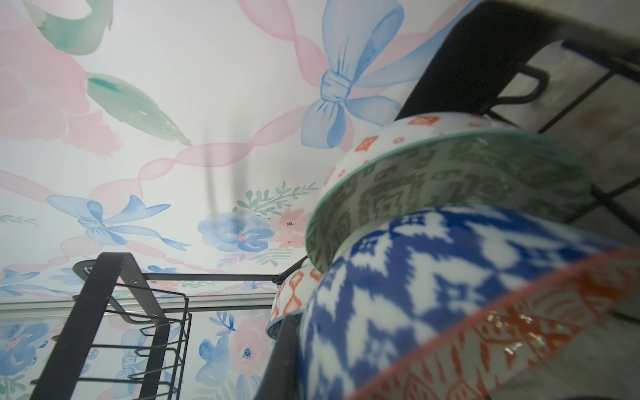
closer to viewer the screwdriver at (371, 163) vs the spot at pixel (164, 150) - no screwdriver in this image
blue-and-white patterned bowl pixel - (432, 277)
